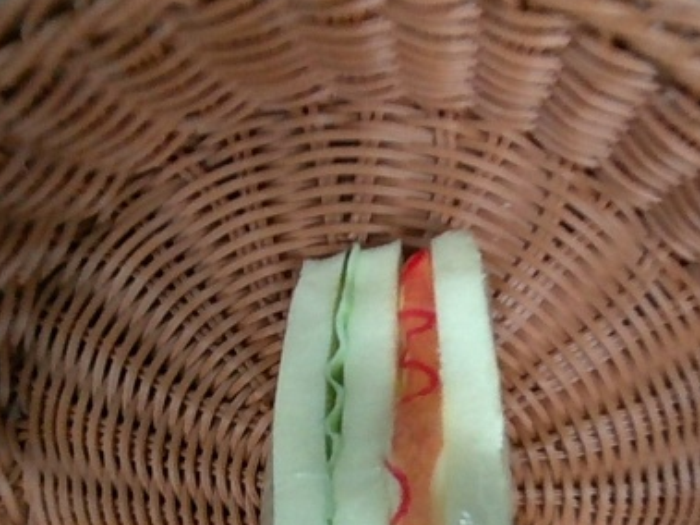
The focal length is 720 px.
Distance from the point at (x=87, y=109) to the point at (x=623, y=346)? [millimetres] 147 millimetres or so.
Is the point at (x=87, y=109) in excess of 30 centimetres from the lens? no
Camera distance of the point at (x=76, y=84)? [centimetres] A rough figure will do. I'd say 17 centimetres.
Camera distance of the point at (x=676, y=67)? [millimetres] Close to 143 millimetres.
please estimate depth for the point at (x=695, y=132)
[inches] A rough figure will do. 6 inches.
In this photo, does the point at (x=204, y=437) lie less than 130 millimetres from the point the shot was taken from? no
